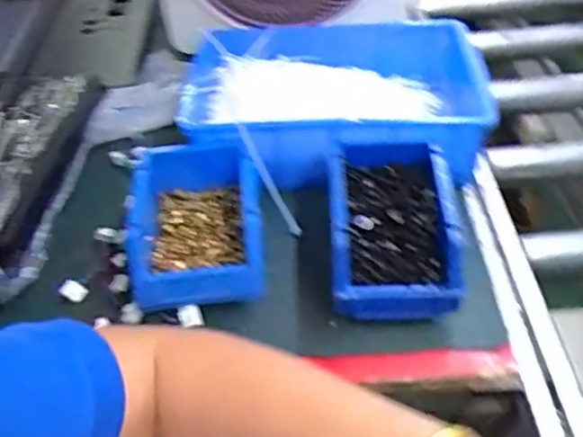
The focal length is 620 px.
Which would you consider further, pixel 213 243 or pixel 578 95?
pixel 578 95

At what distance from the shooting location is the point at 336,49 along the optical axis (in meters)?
0.745

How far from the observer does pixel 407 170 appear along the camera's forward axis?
0.570m

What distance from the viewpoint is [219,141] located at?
0.600 meters

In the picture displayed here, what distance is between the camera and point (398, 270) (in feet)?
1.653

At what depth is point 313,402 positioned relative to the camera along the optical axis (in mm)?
320

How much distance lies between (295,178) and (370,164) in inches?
3.01

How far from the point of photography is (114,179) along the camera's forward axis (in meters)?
0.677

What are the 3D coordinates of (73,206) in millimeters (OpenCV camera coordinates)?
(-215, -12, 614)

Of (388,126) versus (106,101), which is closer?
(388,126)

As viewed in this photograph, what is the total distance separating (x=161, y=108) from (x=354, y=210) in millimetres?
306

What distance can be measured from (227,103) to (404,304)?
0.312 meters

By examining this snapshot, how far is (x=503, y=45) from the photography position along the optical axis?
0.945m

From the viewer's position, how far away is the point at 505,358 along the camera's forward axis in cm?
48.3

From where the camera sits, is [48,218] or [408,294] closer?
[408,294]

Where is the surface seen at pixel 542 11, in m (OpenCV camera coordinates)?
(0.433, -0.359, 1.077)

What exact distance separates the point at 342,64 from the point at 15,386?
0.562m

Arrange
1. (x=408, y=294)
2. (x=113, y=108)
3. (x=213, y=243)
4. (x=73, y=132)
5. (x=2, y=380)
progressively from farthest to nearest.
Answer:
(x=113, y=108) → (x=73, y=132) → (x=213, y=243) → (x=408, y=294) → (x=2, y=380)

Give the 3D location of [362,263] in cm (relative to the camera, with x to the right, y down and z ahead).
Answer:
(5.8, 3.6, 50.9)

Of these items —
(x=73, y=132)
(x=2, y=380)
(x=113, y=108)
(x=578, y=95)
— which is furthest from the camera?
(x=578, y=95)

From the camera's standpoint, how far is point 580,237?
620 millimetres

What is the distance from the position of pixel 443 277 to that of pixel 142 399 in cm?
25.5
